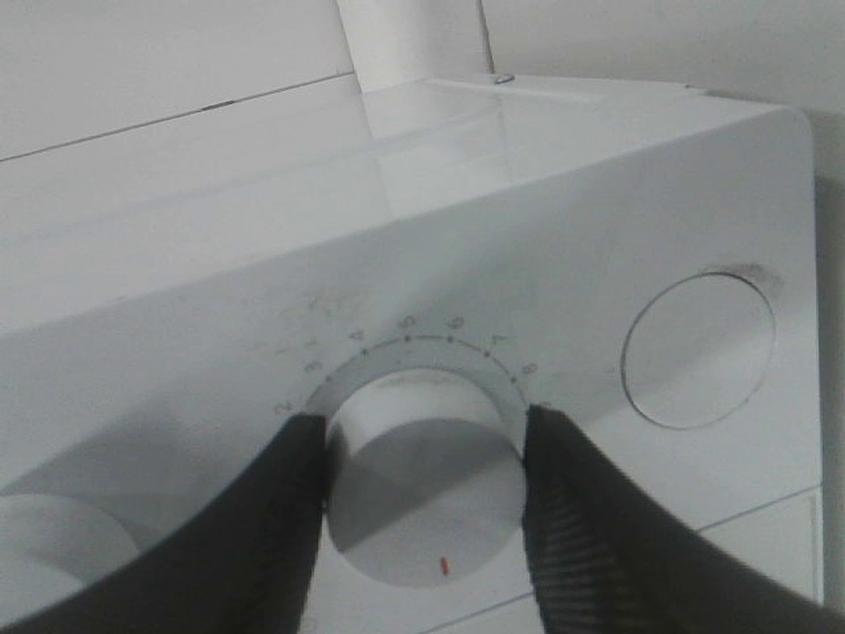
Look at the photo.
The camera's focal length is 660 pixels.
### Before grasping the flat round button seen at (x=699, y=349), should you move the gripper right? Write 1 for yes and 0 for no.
1

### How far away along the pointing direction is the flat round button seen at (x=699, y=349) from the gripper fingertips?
around 2.3 cm

